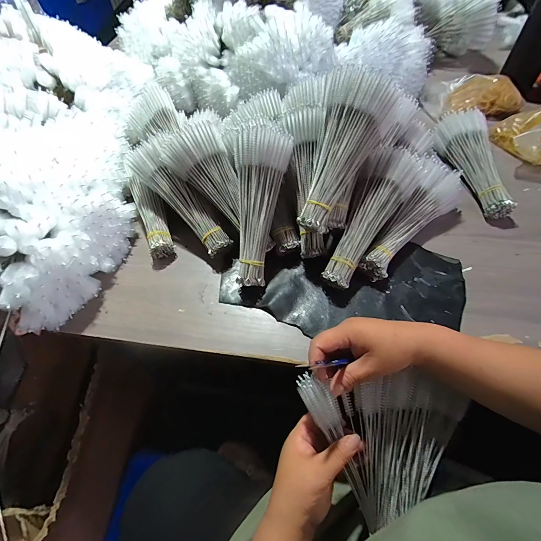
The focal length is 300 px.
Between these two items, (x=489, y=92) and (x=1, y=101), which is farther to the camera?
(x=489, y=92)

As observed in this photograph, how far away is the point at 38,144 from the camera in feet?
1.46

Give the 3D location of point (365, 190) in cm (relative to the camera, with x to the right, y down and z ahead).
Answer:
(15.0, -12.6, 47.2)

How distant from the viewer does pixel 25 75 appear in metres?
0.58

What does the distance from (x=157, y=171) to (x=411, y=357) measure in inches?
18.80

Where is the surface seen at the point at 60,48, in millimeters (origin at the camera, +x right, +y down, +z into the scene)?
(-427, -451, 610)

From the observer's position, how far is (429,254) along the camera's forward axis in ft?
1.64

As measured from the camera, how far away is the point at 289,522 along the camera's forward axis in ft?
0.99

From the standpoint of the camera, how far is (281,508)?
311 millimetres

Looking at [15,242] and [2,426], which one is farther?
[2,426]

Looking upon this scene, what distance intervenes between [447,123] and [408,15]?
0.970 feet

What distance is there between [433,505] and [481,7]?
96.2 centimetres

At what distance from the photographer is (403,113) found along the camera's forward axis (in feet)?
1.81

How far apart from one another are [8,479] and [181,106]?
979 mm

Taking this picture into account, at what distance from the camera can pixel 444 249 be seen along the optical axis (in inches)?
19.70

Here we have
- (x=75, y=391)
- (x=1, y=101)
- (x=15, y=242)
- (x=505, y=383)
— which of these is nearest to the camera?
(x=505, y=383)

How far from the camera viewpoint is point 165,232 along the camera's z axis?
0.54m

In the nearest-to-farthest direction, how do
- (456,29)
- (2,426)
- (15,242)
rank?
(15,242) → (2,426) → (456,29)

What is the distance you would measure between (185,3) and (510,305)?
1.02 metres

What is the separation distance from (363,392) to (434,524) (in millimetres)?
128

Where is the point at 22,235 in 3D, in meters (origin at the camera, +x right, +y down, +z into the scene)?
(-0.335, -0.047, 0.405)

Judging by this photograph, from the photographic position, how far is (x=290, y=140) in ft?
1.53

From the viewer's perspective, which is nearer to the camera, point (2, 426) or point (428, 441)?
point (428, 441)
